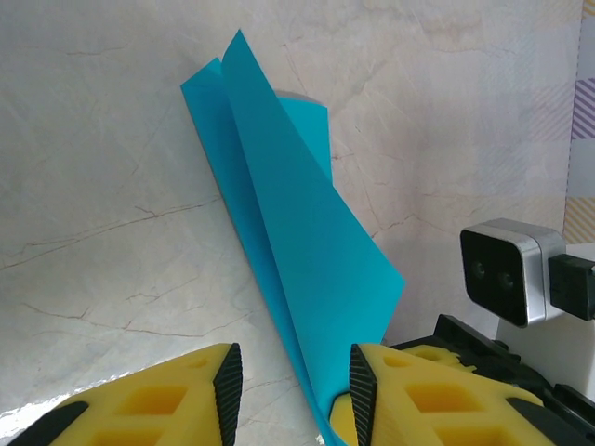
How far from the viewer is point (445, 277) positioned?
280 millimetres

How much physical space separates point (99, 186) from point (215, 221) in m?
0.043

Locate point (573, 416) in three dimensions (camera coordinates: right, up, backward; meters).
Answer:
(0.114, -0.078, -0.147)

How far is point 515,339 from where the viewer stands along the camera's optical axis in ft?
0.608

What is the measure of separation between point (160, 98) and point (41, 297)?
0.073 m

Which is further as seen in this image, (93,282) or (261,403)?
(261,403)

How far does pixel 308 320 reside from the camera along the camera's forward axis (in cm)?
14.1

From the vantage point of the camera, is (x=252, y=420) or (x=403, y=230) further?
(x=403, y=230)

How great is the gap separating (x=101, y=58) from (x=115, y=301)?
78 mm

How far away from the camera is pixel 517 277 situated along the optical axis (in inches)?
6.13

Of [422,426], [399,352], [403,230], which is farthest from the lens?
[403,230]

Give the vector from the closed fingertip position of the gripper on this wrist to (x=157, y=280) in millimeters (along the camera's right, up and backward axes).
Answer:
(-49, 15, -37)

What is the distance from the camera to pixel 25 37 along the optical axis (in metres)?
0.099

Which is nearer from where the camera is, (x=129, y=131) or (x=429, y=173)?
(x=129, y=131)

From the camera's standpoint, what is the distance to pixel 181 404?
62 millimetres

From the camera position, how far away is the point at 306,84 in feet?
0.552

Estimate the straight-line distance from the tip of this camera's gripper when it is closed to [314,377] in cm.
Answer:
6.7

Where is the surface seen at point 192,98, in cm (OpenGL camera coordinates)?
(-3.6, 4.6, -13.1)

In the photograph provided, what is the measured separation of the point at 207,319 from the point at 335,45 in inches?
5.56

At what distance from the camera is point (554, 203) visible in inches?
18.43

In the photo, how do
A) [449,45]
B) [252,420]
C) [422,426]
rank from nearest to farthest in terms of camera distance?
[422,426] → [252,420] → [449,45]

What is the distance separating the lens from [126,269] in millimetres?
122

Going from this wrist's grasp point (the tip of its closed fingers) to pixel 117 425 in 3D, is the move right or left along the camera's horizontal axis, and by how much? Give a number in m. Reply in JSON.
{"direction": "left", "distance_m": 0.028}

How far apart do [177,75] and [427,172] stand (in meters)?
0.179

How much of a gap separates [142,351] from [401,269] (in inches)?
6.47

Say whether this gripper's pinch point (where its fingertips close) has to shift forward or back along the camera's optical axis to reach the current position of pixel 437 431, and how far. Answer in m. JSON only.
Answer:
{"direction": "back", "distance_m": 0.037}

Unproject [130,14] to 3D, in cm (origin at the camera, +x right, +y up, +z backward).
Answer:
(-5.2, 6.7, -11.6)
